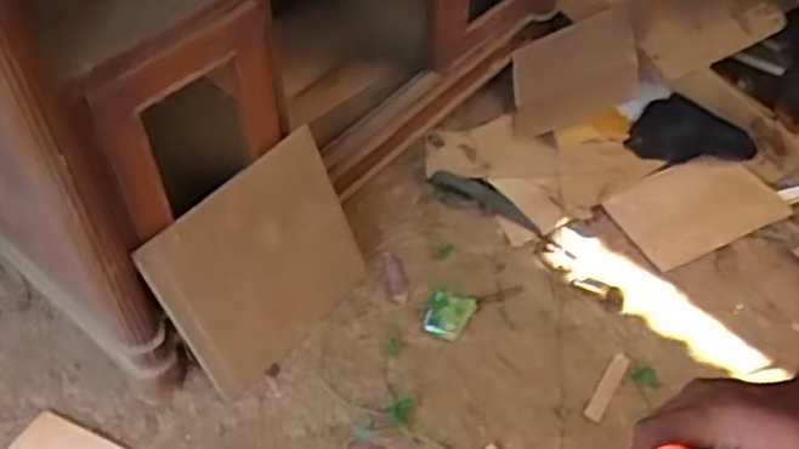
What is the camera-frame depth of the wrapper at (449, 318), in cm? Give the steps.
Edge pixels: (427, 300), (475, 311)
Actual size across the line of sight ≈ 8.6 cm
Size in pixels = √((475 - 427)² + (311 - 300)²) = 49 px
Focal length ≈ 780 px
Distance = focal length × actual size / size in pixels = 780 × 8.6 / 49 = 136.9 cm
